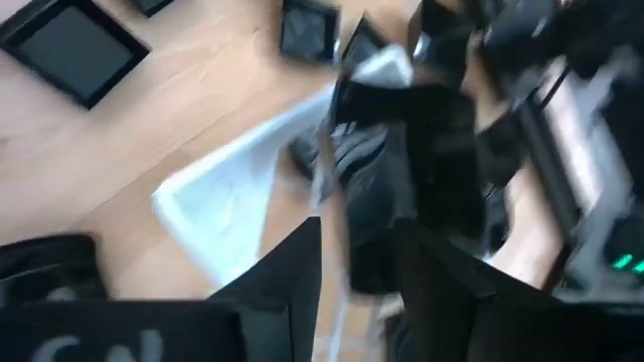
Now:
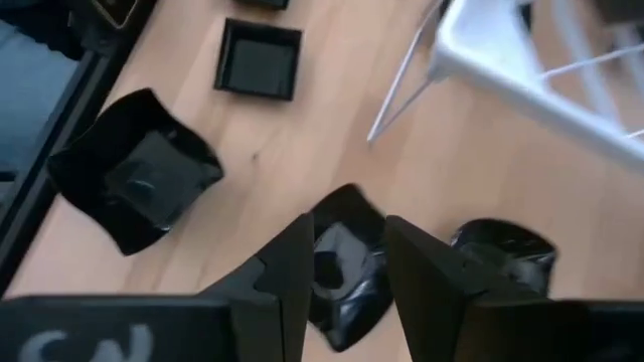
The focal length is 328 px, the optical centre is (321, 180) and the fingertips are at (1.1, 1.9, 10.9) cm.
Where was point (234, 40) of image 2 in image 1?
[64, 6]
